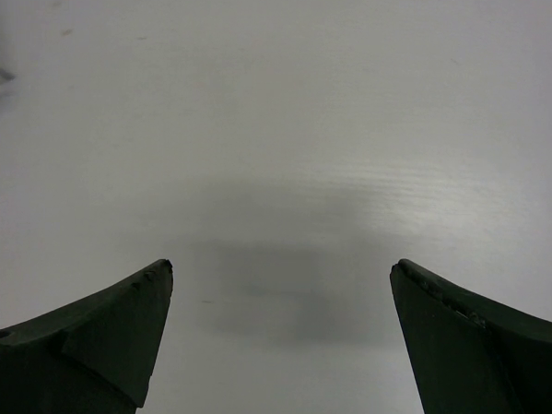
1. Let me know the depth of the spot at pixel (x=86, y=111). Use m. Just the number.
0.297
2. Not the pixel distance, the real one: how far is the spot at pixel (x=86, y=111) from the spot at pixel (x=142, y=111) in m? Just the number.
0.050
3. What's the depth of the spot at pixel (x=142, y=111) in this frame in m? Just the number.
0.288
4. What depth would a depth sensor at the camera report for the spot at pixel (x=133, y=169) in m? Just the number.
0.289
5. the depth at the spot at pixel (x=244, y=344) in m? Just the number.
0.271
